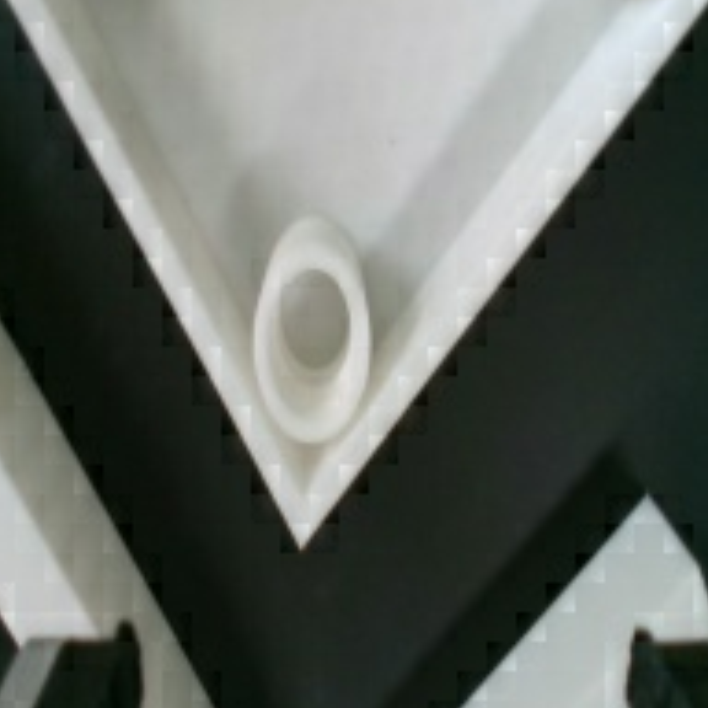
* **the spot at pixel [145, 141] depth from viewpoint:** 171 mm
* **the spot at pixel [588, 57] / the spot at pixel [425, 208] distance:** 54 mm
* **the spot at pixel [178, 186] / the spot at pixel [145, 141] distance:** 12 mm
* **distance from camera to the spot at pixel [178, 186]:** 178 mm
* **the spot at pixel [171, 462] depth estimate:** 193 mm
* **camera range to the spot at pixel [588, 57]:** 178 mm
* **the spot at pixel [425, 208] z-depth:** 184 mm
